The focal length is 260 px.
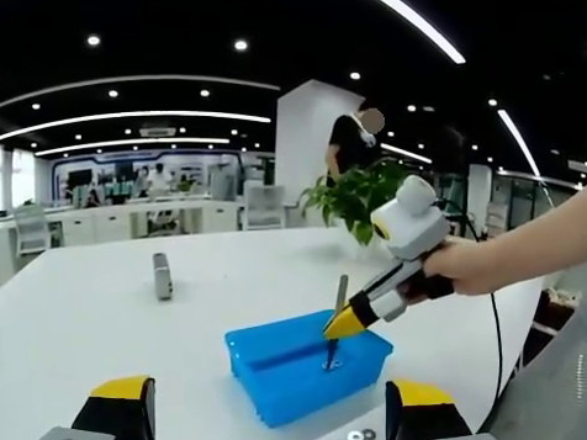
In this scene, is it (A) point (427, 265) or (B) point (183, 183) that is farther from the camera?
(B) point (183, 183)

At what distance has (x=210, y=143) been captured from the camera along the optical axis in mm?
5094

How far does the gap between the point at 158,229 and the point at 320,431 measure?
4.654 m

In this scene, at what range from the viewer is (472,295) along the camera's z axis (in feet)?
0.742

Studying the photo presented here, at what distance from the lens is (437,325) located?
0.399 meters

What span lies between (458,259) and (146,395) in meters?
0.270

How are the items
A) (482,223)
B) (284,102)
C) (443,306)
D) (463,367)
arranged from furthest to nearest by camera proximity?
(482,223), (284,102), (443,306), (463,367)

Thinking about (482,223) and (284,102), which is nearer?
(284,102)

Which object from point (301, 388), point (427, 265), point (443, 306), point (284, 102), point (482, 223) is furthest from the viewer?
point (482, 223)

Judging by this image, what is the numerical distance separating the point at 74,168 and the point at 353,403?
6.432 m

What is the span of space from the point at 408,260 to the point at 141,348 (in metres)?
0.367

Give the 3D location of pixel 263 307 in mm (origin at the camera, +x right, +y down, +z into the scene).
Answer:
(-55, 162, 460)

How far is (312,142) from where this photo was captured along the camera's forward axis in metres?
3.384

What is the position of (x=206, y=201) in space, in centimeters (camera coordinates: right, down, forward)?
(-103.3, -23.8, 299.5)

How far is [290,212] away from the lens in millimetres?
3223

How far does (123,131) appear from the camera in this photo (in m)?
4.469

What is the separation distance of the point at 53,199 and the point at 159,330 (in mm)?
6399

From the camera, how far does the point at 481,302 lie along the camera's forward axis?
49.4 centimetres

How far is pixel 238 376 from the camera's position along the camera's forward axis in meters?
0.248

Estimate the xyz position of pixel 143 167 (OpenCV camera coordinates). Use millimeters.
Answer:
(-3066, -1205, 4703)

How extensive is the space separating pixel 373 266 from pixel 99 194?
567.9cm

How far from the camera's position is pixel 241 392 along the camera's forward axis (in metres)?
0.238

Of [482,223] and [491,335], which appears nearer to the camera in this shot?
[491,335]
